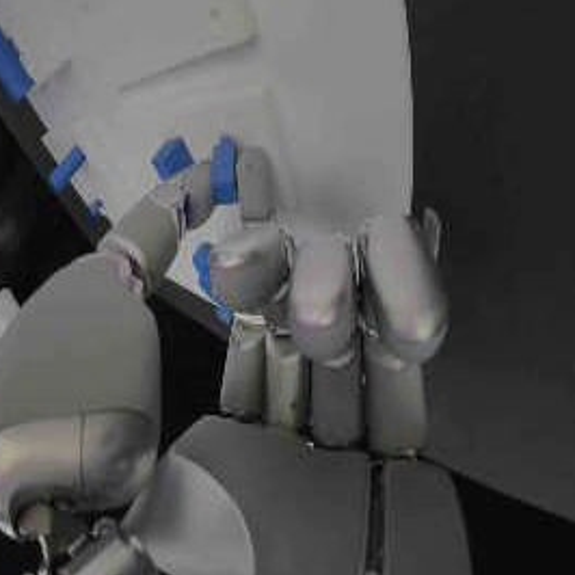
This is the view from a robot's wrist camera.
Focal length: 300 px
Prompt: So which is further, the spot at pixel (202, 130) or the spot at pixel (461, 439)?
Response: spot at pixel (461, 439)

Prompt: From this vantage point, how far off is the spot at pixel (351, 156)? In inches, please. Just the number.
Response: 4.7

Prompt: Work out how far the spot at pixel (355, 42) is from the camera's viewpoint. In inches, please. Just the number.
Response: 3.4

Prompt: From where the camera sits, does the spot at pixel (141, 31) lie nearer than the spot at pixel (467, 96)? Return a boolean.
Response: False

